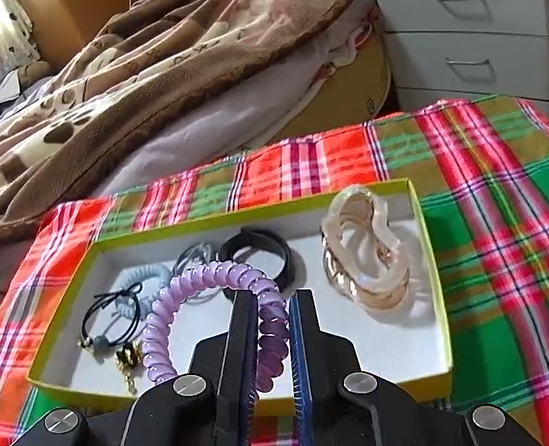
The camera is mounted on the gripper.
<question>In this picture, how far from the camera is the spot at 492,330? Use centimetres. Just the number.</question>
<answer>20.9</answer>
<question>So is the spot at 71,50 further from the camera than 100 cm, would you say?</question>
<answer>Yes</answer>
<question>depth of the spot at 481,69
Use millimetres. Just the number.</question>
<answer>757</answer>
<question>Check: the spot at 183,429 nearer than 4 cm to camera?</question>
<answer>No</answer>
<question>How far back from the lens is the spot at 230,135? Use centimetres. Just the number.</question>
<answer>67.0</answer>
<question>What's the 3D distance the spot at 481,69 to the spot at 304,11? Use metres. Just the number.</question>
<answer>0.394</answer>
